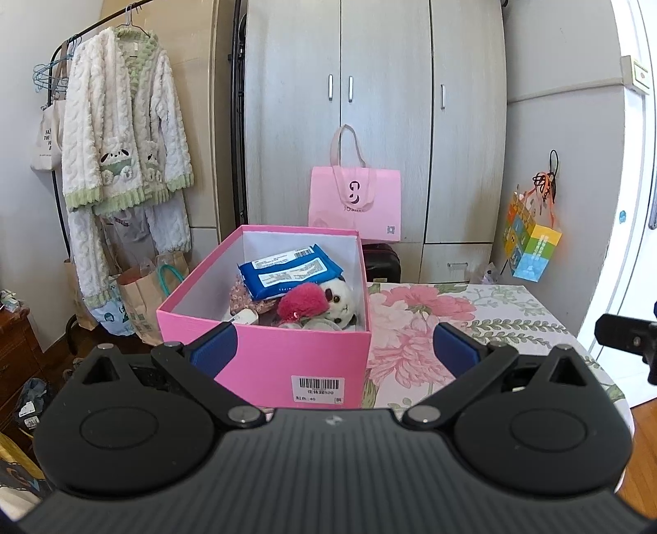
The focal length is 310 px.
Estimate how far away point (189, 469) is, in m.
0.041
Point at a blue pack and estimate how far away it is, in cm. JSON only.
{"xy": [288, 271], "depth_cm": 41.2}
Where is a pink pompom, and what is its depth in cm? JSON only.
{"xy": [303, 303], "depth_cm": 35.5}
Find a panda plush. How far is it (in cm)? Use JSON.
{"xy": [341, 303], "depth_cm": 39.8}
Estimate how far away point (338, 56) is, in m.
0.947
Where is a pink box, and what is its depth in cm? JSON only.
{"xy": [271, 357], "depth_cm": 26.1}
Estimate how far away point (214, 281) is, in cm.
39.8
